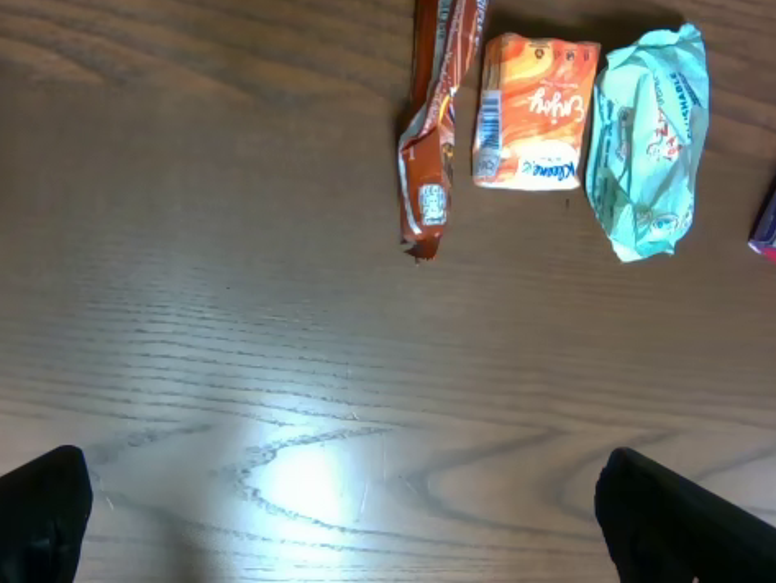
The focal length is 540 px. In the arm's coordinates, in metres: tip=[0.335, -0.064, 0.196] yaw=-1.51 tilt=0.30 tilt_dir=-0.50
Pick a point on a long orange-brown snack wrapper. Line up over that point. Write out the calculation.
Long orange-brown snack wrapper: pixel (448, 15)
Going straight down, the gripper lands at: (280, 275)
Gap right in the image: about 0.077 m
Gap up in the image: about 0.128 m
Image right, in the arm's axes = (cos(yaw), sin(yaw)) = (cos(-1.51), sin(-1.51)) = (0.061, -0.998)
Image up, in the arm's axes = (-sin(yaw), cos(yaw)) = (0.998, 0.061)
Move = gap right * image right + gap up * image up = 0.077 * (0.061, -0.998) + 0.128 * (0.998, 0.061) = (0.132, -0.069) m
Goal = tip + move = (0.335, -0.064) + (0.132, -0.069) = (0.467, -0.133) m
Length of the move = sqrt(0.132^2 + (-0.069)^2) = 0.149 m
Lined up before moving (within 0.02 m)? 0.149 >= 0.02, so no
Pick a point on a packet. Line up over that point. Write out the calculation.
Packet: pixel (540, 71)
Going straight down, the gripper lands at: (280, 275)
Gap right in the image: about 0.124 m
Gap up in the image: about 0.105 m
Image right, in the arm's axes = (cos(yaw), sin(yaw)) = (cos(-1.51), sin(-1.51)) = (0.061, -0.998)
Image up, in the arm's axes = (-sin(yaw), cos(yaw)) = (0.998, 0.061)
Move = gap right * image right + gap up * image up = 0.124 * (0.061, -0.998) + 0.105 * (0.998, 0.061) = (0.112, -0.117) m
Goal = tip + move = (0.335, -0.064) + (0.112, -0.117) = (0.447, -0.181) m
Length of the move = sqrt(0.112^2 + (-0.117)^2) = 0.162 m
Lined up before moving (within 0.02 m)? 0.162 >= 0.02, so no
